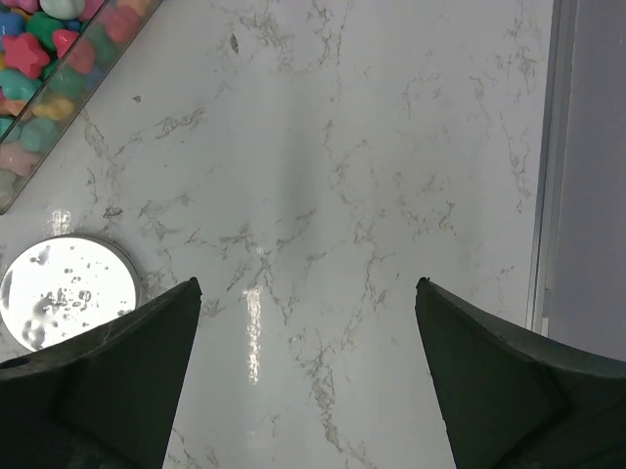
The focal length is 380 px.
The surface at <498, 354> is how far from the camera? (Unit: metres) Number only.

0.082

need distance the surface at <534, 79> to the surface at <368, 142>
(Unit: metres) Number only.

0.172

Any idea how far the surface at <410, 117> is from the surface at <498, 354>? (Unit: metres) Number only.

0.268

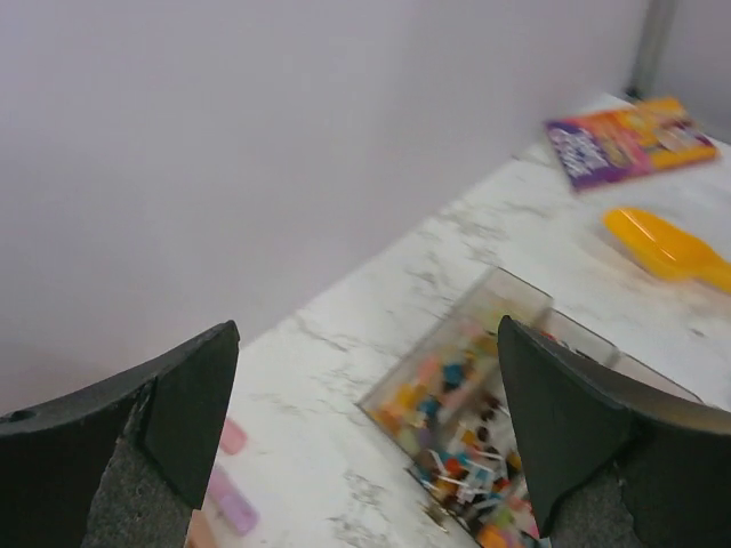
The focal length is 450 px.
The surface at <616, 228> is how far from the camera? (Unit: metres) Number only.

0.522

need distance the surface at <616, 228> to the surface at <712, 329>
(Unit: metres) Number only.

0.147

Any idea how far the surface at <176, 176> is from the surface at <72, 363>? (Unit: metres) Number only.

0.233

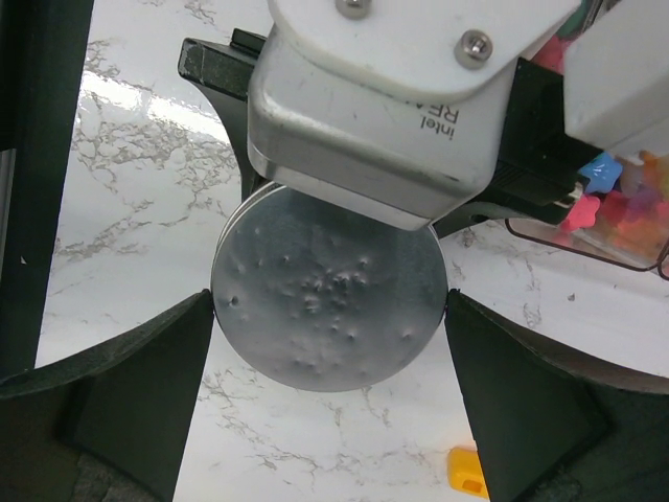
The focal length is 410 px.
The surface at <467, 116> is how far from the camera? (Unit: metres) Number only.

0.062

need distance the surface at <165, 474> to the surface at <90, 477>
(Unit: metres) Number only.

0.038

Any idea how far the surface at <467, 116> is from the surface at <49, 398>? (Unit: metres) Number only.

0.080

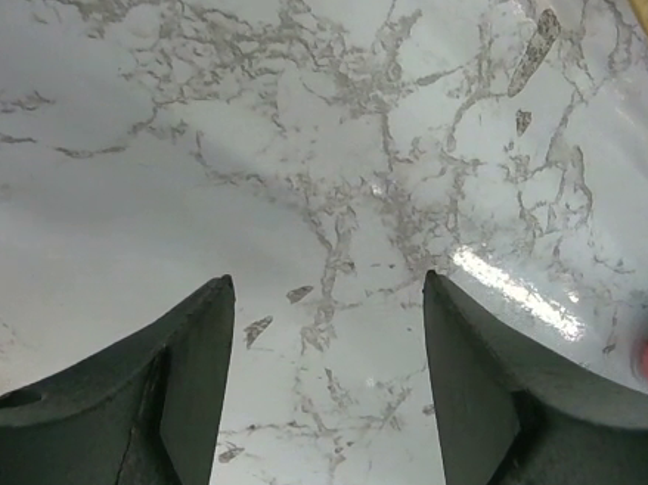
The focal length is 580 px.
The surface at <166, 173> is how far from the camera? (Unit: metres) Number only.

0.163

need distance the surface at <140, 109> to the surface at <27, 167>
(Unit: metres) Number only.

0.034

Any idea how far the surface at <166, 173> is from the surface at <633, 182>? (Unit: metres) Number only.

0.163

